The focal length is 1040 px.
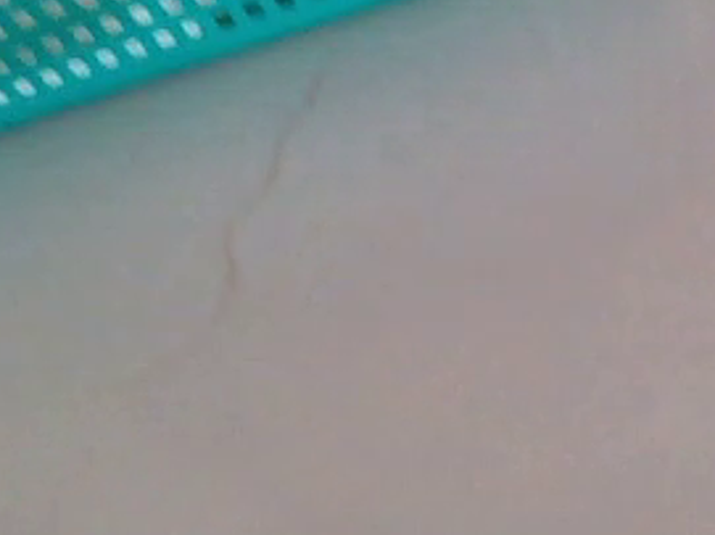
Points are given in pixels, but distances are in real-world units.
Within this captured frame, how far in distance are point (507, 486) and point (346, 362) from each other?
56 mm

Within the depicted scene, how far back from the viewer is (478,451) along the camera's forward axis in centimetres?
23.0

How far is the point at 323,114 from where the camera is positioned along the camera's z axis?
1.049ft

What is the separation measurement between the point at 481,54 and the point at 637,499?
0.493ft

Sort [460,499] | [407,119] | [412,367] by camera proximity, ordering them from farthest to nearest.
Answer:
[407,119] > [412,367] > [460,499]

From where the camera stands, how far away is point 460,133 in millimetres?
291

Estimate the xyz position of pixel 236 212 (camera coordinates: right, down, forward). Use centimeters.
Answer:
(-3.4, -1.6, 31.0)

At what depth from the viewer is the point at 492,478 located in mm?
225

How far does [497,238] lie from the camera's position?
26.3 cm

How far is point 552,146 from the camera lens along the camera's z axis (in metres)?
0.273

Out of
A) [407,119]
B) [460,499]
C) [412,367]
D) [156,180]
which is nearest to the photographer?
[460,499]

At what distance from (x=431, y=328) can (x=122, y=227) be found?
11.7cm

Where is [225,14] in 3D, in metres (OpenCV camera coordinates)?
(-0.042, -0.082, 0.341)

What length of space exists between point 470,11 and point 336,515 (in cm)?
16.4

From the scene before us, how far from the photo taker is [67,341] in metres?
0.307

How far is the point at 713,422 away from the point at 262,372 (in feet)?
0.375

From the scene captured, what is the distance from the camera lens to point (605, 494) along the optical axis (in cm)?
21.1

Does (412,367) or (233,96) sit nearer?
(412,367)

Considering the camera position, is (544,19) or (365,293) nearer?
(365,293)

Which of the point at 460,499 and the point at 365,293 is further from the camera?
the point at 365,293

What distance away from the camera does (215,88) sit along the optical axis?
1.150ft

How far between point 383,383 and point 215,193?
0.097 m

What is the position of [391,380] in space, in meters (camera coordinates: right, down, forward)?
(0.009, 0.027, 0.251)
